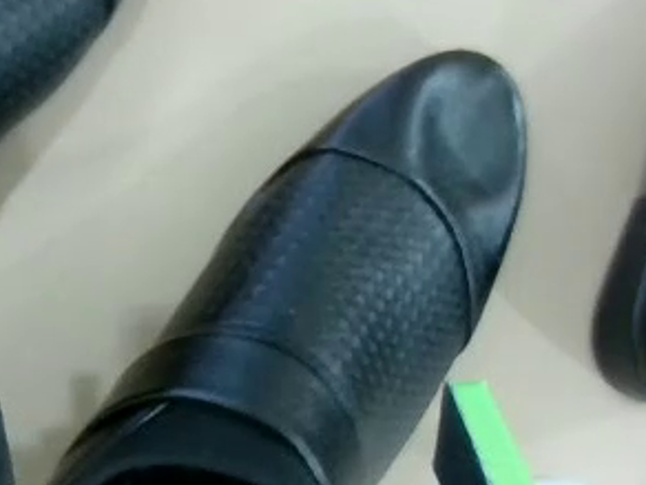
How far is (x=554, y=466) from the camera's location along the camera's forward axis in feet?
0.976

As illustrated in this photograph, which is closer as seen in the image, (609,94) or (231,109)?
(231,109)

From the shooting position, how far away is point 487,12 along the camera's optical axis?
30.1 cm

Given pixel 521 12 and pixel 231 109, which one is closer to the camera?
pixel 231 109

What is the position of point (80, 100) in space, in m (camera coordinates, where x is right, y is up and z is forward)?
(-0.081, 0.047, 0.257)

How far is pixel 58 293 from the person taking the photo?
0.252 metres

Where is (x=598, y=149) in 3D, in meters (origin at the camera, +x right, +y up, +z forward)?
(0.112, 0.036, 0.311)

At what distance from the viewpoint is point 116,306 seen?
257 millimetres

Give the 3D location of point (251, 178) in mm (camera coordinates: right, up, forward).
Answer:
(-24, 22, 272)

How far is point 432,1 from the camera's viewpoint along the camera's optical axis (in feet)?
0.967

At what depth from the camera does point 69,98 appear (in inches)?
10.10

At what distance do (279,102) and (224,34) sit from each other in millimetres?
31

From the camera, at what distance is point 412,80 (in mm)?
257

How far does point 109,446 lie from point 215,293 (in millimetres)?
56

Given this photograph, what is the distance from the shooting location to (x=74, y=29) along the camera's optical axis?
0.220m

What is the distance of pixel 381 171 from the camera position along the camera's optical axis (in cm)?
23.8

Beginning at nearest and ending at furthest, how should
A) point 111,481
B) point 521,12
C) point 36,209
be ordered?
point 111,481 → point 36,209 → point 521,12

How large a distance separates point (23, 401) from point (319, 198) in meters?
0.118

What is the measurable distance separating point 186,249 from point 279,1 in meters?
0.095

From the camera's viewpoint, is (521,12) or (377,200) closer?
(377,200)

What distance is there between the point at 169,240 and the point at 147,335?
0.107 feet

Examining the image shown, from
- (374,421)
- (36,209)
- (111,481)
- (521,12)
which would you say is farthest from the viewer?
(521,12)

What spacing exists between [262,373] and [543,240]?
153 mm
